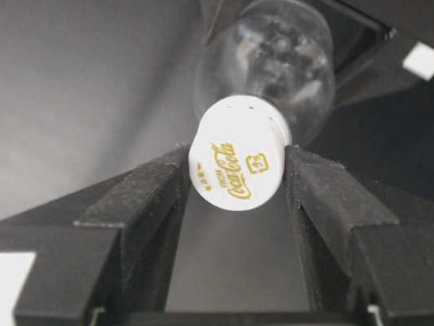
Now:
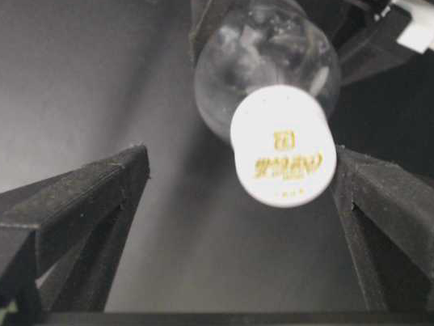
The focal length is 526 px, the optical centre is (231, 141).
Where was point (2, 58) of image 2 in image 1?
[41, 42]
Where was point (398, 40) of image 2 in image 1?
[404, 63]
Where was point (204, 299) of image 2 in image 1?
[207, 296]
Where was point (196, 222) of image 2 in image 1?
[206, 220]
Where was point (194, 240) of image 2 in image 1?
[202, 237]
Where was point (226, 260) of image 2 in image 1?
[232, 260]
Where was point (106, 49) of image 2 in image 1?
[135, 43]
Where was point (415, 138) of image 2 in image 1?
[433, 165]
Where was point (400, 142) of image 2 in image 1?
[417, 167]
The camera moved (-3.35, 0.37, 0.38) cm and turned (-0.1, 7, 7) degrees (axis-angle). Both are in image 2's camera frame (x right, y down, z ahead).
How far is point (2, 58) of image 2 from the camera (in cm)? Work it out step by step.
In image 1: (41, 42)
Lens distortion: small
Corrected for the turn = (41, 42) rotated by (0.1, -7, -7) degrees = (-47, 65)
Parallax in x = -47 − 2 = -49 px
Pixels from centre = -47 − 231 = -278 px
Depth = (focal length × move right − pixels from centre × move ahead) / parallax = (526 × (-3.35) − (-278) × 0.38) / (-49) = (-1762.1 − (-105.64)) / (-49) = -1656.46 / (-49) = 33.8 cm
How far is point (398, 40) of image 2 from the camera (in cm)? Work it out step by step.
In image 1: (404, 63)
Lens distortion: small
Corrected for the turn = (404, 63) rotated by (0.1, -7, -7) degrees = (325, 48)
Parallax in x = 325 − 398 = -73 px
Pixels from centre = 325 − 231 = 94 px
Depth = (focal length × move right − pixels from centre × move ahead) / parallax = (526 × (-3.35) − 94 × 0.38) / (-73) = (-1762.1 − 35.72) / (-73) = -1797.82 / (-73) = 24.6 cm
